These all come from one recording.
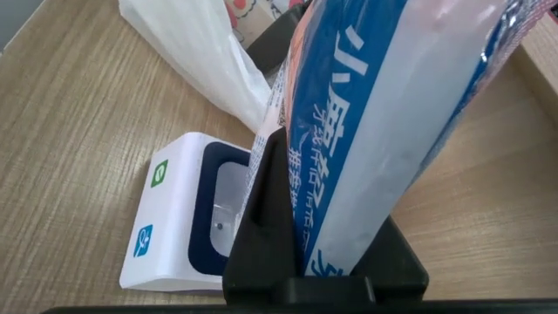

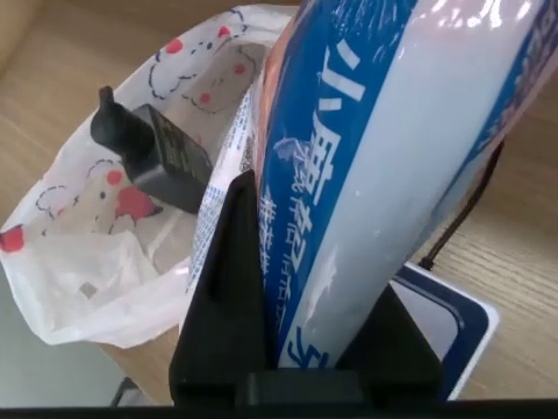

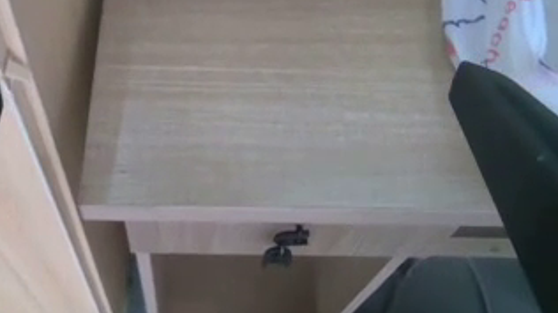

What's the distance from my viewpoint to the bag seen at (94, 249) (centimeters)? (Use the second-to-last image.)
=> About 33.6 cm
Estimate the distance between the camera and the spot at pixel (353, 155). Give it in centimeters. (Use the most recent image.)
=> About 48.6 cm
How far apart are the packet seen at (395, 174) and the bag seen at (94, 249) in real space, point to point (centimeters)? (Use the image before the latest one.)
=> About 34.0 cm
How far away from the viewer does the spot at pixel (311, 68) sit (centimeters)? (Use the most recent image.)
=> About 52.2 cm
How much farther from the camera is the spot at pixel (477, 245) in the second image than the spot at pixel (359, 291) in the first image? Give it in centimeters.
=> 22.5 cm
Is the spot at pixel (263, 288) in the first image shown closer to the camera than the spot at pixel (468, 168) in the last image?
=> Yes
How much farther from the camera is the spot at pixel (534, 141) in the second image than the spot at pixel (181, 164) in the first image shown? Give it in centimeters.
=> 12.1 cm
